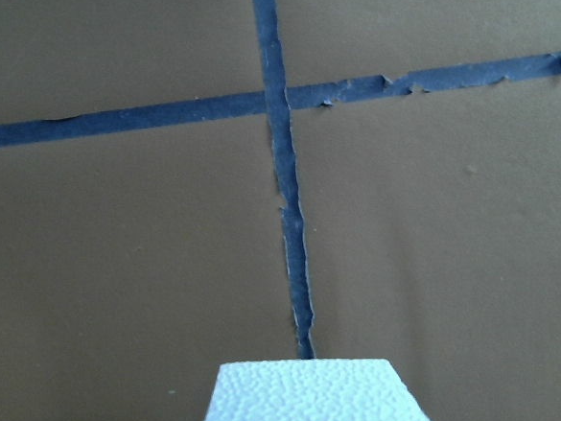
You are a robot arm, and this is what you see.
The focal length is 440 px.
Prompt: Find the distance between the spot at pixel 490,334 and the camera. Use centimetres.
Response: 19.7 cm, roughly.

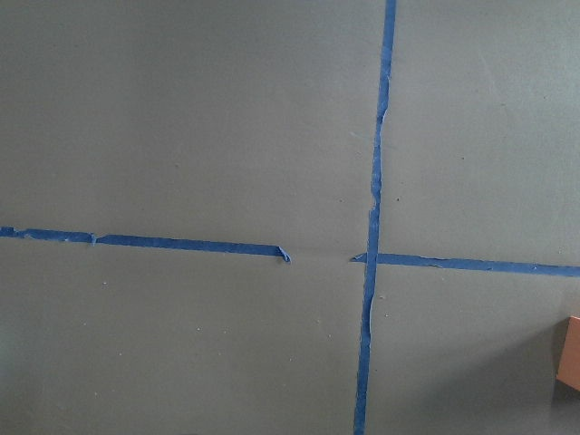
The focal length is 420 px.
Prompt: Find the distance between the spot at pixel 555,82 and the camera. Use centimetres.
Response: 40.0 cm, roughly.

